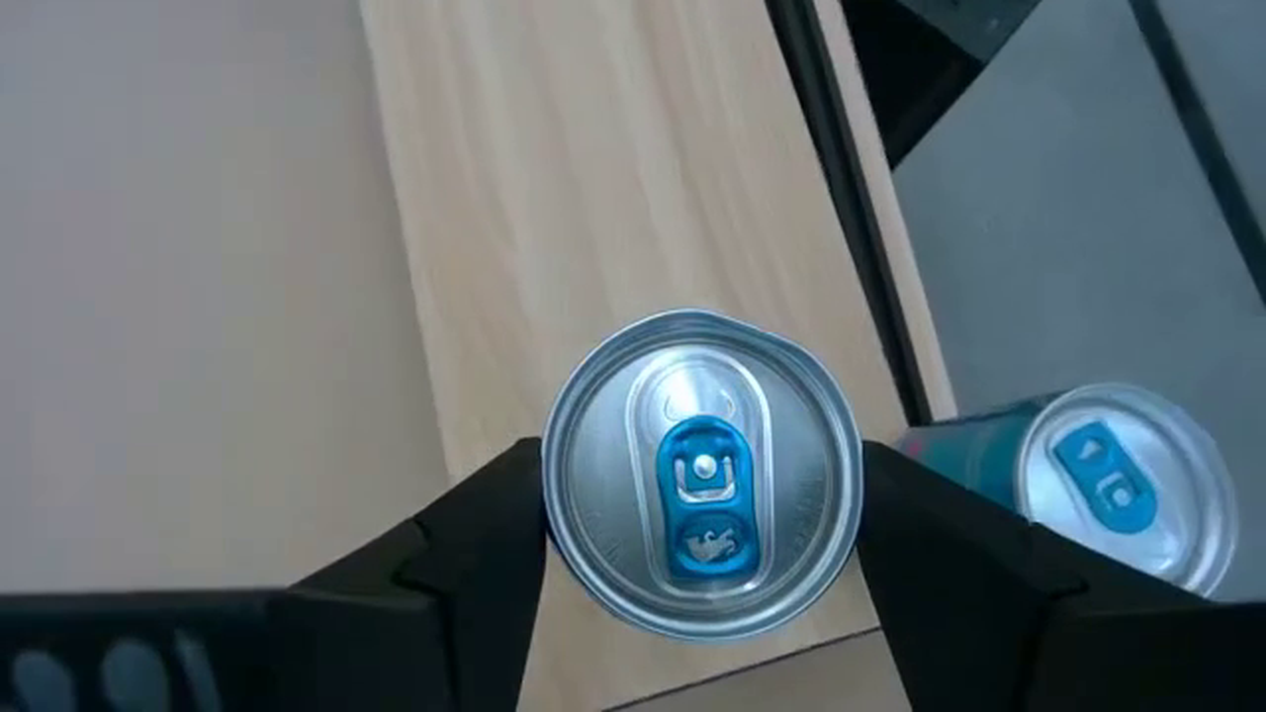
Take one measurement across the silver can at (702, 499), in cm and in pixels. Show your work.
Real span ≈ 5.0 cm
Edge pixels: (702, 311), (702, 639)
Apparent span = 639 − 311 = 328 px
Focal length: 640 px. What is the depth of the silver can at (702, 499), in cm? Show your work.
Depth = focal length × real span / apparent span = 640 × 5.0 / 328 = 9.8 cm
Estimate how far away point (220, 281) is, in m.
0.318
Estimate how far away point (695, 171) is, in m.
0.311
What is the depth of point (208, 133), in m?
0.341
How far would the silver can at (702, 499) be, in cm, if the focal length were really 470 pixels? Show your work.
Depth = focal length × real span / apparent span = 470 × 5.0 / 328 = 7.2 cm
